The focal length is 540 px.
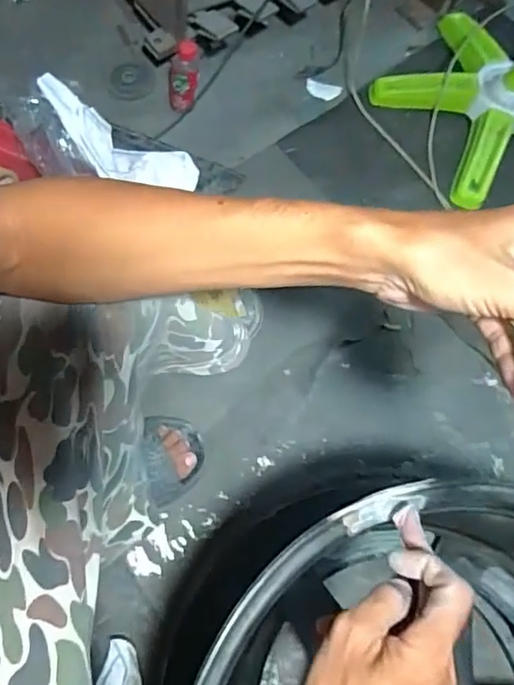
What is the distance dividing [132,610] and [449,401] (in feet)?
1.812

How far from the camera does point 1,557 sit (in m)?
0.363

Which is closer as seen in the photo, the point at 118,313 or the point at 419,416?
the point at 118,313

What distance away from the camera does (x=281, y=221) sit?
1.022ft

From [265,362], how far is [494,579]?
0.378m

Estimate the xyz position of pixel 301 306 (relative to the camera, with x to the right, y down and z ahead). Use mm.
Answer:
(68, -69, 954)

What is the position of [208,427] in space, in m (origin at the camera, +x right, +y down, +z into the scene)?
(-0.079, 0.120, 0.844)

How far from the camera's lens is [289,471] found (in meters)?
0.838

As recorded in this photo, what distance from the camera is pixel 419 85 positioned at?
39.84 inches

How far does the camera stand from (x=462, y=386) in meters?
0.925

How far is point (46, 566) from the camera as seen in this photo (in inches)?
14.40

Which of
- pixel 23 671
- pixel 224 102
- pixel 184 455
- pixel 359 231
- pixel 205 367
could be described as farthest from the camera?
pixel 224 102

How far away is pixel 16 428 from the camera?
0.374 m

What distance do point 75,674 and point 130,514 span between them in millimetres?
160

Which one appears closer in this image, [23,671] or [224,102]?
[23,671]

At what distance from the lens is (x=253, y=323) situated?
753mm

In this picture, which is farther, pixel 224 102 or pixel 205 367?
pixel 224 102

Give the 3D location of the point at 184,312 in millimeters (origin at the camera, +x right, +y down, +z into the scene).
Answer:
(-61, -27, 437)

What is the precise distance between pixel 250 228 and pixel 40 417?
0.196m

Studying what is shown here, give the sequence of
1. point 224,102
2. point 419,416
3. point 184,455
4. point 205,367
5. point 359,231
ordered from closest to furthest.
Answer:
point 359,231 < point 205,367 < point 184,455 < point 419,416 < point 224,102

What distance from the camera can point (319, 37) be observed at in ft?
3.566

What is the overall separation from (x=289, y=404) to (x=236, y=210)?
0.570 m

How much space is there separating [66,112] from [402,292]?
0.538 metres
